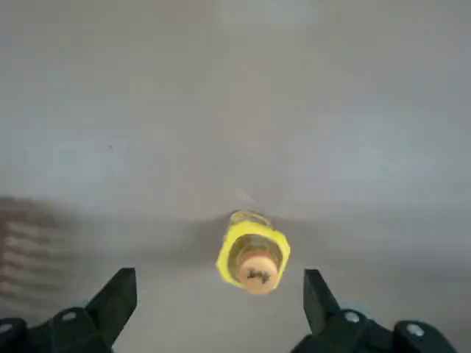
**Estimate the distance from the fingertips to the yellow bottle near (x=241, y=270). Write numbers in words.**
twelve centimetres

